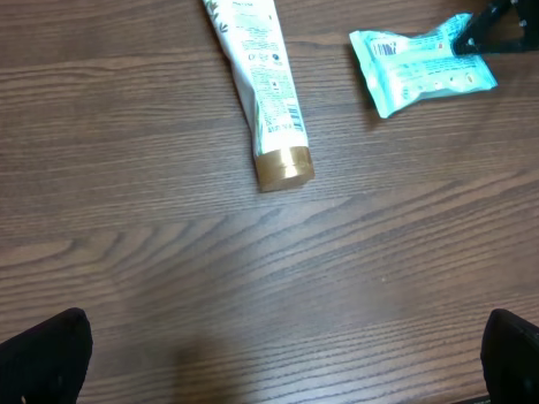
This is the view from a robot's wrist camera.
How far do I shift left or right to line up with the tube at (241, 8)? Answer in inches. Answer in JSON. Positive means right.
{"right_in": -1.4}
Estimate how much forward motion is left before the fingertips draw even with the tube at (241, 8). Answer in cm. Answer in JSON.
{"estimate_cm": 30.1}
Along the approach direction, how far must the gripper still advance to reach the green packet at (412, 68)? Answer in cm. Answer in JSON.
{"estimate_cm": 29.9}
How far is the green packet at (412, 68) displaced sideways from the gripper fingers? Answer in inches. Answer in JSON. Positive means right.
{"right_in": 4.9}
